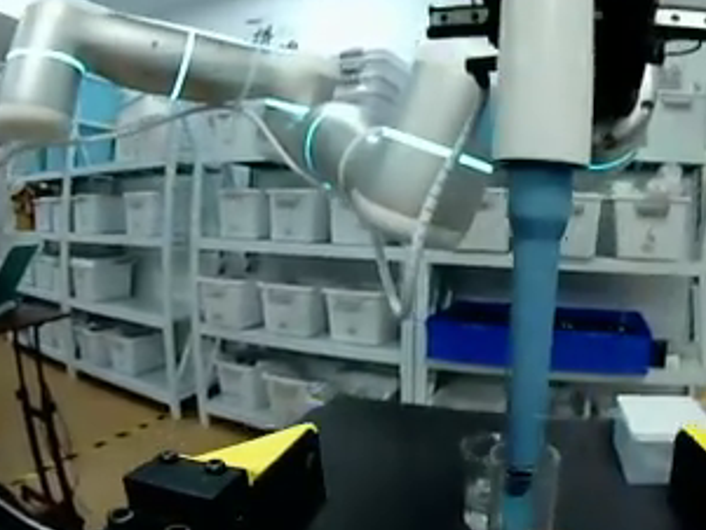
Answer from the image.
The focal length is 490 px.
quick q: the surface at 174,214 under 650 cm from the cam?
yes
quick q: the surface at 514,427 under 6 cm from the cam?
no
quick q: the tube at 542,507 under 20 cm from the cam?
yes
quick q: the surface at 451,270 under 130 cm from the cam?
no
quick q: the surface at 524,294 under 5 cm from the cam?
no
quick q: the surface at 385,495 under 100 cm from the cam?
yes
